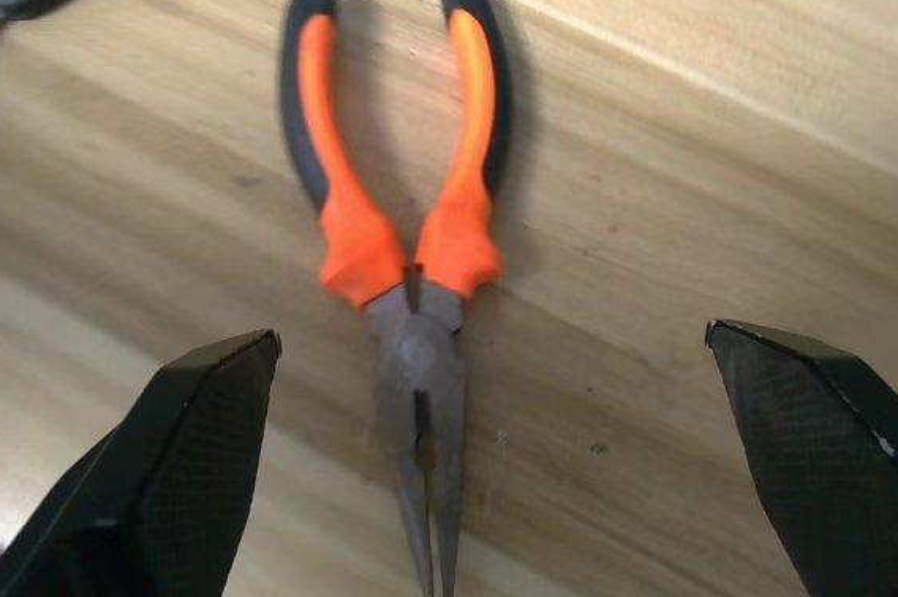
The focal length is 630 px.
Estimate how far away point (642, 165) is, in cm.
17.5
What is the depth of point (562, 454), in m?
0.158
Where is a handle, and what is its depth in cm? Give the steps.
Pixel: (362, 266)
Edges: (291, 1), (371, 299)
Span in the image = √((371 − 291)² + (299 − 1)²) = 309 px
True span ≈ 8.1 cm
Depth = focal length × true span / span in the image = 630 × 8.1 / 309 = 16.5 cm
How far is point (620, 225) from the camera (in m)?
0.171
